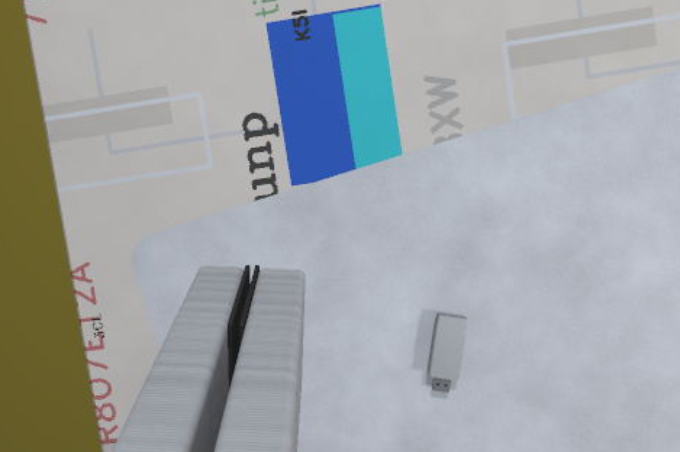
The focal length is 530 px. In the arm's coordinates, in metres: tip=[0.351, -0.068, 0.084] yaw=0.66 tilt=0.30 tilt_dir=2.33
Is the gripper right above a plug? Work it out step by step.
Plug: at (447, 349)
Spot straight below the gripper: (308, 220)
Gap right in the picture ≈ 0.068 m
Gap up in the picture ≈ -0.056 m
Picture right, in the arm's axes = (cos(yaw), sin(yaw)) = (cos(0.66), sin(0.66)) = (0.790, 0.613)
Picture up, in the arm's axes = (-sin(yaw), cos(yaw)) = (-0.613, 0.790)
Move = gap right × picture right + gap up × picture up = 0.068 × (0.790, 0.613) + (-0.056) × (-0.613, 0.790) = (0.088, -0.003) m
New position = tip + move = (0.351, -0.068) + (0.088, -0.003) = (0.439, -0.071) m
Distance to move = √(0.088² + (-0.003)²) = 0.088 m
Lined up (within 0.02 m)? 0.088 ≥ 0.02, so no
